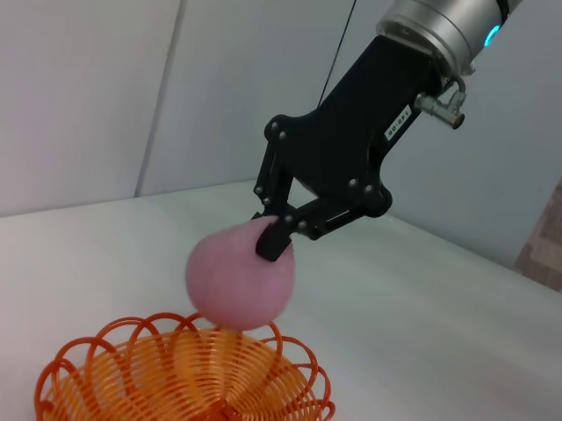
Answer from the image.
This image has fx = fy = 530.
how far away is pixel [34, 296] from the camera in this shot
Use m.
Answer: Somewhere near 0.38 m.
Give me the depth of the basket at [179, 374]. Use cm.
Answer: I'd estimate 32 cm.
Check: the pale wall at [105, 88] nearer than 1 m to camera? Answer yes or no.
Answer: Yes.
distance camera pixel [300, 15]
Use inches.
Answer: Pixel [300, 15] sits about 29 in away.
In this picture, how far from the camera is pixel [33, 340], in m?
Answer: Roughly 0.34 m from the viewpoint.
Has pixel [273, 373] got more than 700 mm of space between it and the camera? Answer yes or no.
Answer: No.
